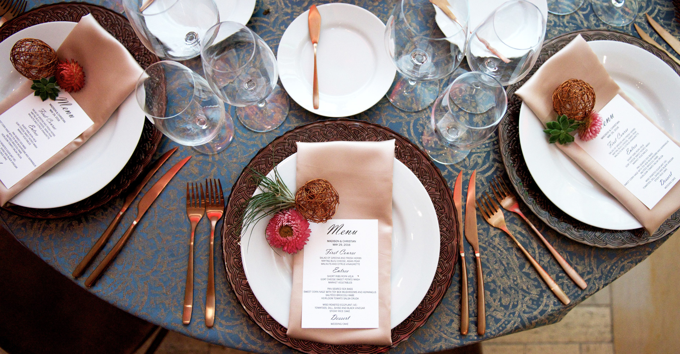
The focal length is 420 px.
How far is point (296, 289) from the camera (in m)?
0.543
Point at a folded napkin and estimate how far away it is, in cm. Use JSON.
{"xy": [357, 201], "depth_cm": 56.5}
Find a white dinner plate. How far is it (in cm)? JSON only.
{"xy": [404, 250], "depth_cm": 56.5}
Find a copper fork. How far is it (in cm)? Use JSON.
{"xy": [213, 218], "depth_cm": 58.8}
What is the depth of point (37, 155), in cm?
57.1
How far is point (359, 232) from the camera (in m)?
0.561
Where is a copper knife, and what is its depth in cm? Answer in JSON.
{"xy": [476, 247], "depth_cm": 58.6}
